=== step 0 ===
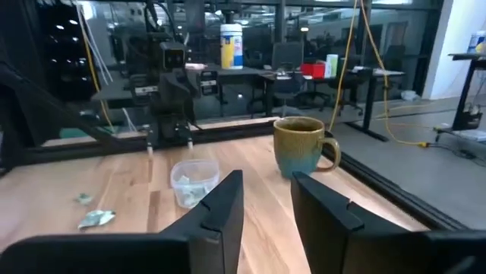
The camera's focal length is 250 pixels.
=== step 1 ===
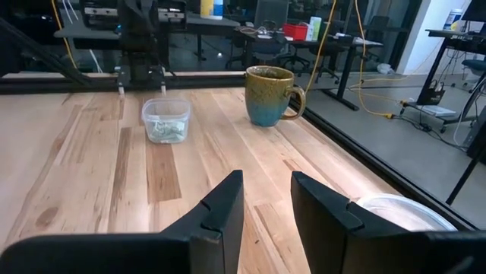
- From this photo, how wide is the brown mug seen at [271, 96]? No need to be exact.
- 12 cm
